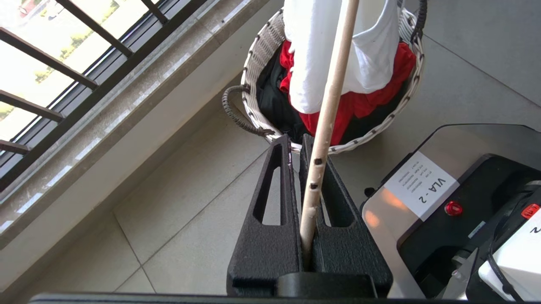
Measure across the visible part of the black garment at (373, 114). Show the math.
True size ≈ 14.0 cm
Edge pixels: (342, 136), (403, 95)
Size in the image = √((403 − 342)² + (136 − 95)²) = 73 px
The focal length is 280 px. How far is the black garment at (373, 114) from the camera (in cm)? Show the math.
Depth = focal length × true size ÷ size in the image = 280 × 14.0 ÷ 73 = 53.7 cm
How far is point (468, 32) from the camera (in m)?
0.855
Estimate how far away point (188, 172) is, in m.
0.985
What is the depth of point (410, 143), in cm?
80.8
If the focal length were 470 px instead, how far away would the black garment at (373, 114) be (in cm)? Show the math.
Depth = focal length × true size ÷ size in the image = 470 × 14.0 ÷ 73 = 90.1 cm
